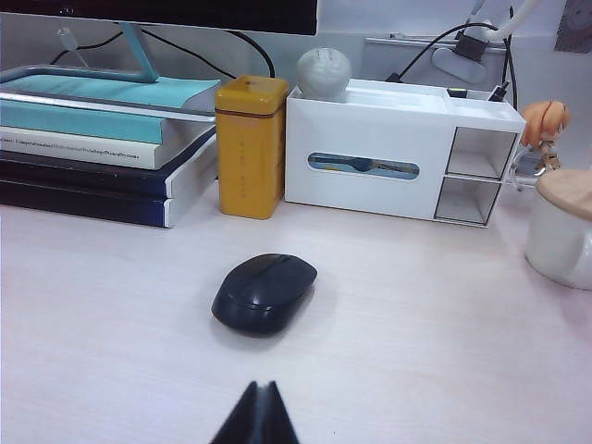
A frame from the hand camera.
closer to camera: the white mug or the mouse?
the mouse

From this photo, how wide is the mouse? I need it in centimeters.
6.1 cm

